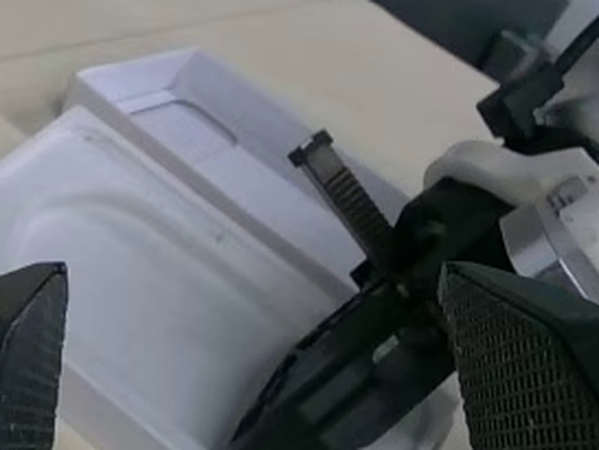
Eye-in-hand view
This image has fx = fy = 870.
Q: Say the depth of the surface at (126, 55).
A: 450 millimeters
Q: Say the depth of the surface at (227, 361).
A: 286 millimeters
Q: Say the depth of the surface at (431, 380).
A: 250 millimeters
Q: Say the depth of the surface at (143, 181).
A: 347 millimeters
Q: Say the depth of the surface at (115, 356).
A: 265 millimeters
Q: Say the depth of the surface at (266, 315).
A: 314 millimeters
